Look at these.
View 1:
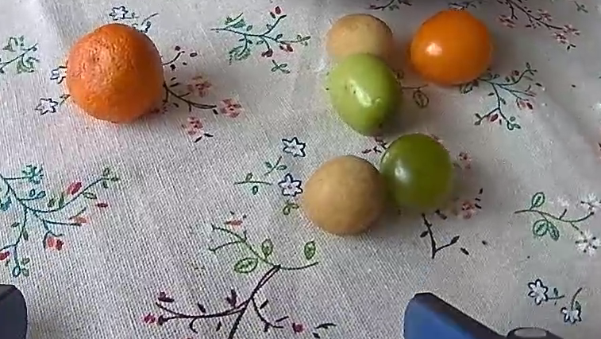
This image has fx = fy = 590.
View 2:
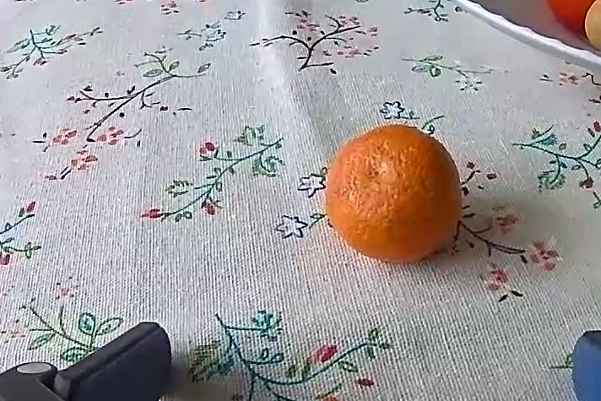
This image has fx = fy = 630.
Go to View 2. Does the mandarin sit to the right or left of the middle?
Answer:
right
